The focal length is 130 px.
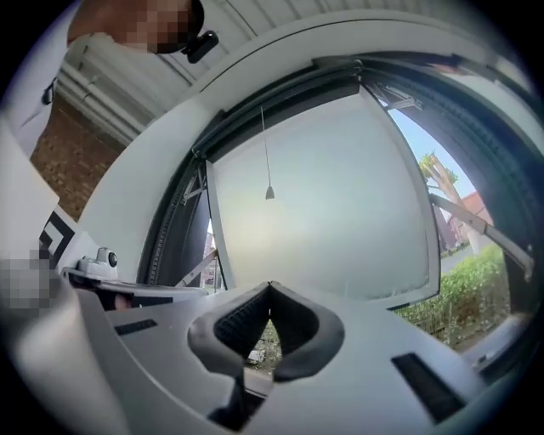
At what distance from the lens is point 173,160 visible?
505 millimetres

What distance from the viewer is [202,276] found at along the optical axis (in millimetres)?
456

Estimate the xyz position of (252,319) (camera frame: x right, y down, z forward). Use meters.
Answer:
(-0.014, 0.070, 0.076)

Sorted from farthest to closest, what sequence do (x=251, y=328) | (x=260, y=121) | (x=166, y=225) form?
(x=260, y=121)
(x=166, y=225)
(x=251, y=328)

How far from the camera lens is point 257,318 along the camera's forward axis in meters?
0.08

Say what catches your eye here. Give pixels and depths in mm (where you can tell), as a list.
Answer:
- small weight [269, 194]: 476 mm
- dark top rail [280, 89]

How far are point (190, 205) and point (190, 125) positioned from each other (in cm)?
57.4

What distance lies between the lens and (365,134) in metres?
0.33

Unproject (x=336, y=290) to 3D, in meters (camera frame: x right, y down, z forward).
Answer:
(0.203, 0.226, 0.349)

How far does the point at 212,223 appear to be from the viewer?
1.792ft

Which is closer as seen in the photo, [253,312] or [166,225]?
[253,312]

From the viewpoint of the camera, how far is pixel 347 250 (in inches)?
13.87

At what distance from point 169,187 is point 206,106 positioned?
2.805 feet

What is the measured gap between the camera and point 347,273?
34.3 cm

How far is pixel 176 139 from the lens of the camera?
52.6 centimetres

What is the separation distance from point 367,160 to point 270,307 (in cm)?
47.0

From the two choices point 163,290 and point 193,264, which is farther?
point 193,264

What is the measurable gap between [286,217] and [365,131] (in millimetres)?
419
